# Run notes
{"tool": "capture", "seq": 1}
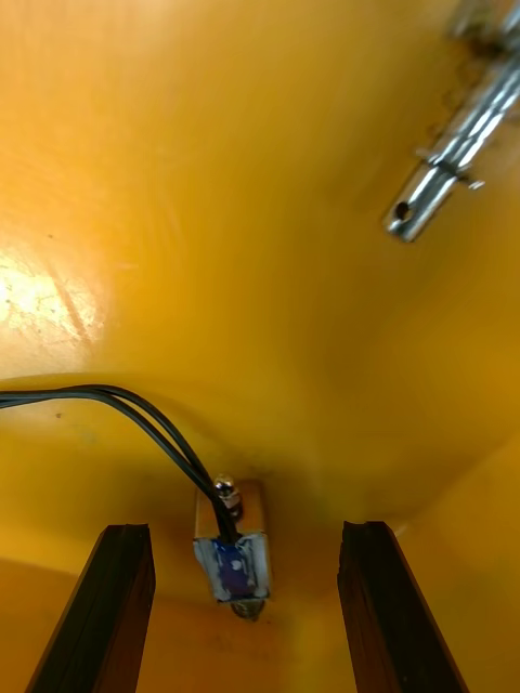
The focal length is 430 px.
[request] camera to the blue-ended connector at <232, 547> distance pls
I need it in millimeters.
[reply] approximately 89 millimeters
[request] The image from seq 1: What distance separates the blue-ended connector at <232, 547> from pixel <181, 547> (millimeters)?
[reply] approximately 31 millimeters
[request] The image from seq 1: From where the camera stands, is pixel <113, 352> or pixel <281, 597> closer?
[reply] pixel <113, 352>
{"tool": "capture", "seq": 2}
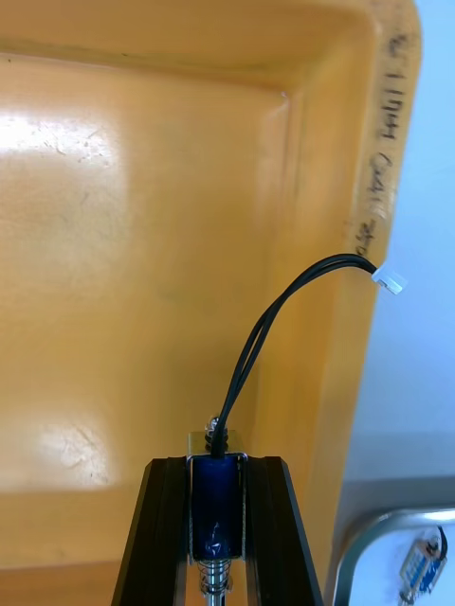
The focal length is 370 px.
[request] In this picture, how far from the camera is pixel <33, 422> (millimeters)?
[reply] approximately 194 millimeters
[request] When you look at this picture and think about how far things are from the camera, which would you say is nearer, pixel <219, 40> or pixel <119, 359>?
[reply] pixel <219, 40>
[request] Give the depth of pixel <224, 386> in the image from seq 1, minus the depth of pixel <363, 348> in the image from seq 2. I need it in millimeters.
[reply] -57 millimeters
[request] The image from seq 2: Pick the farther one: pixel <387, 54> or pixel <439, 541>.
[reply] pixel <439, 541>
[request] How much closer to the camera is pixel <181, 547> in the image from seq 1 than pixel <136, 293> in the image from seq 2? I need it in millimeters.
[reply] 74 millimeters
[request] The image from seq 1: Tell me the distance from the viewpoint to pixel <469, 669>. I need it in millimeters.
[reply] approximately 86 millimeters
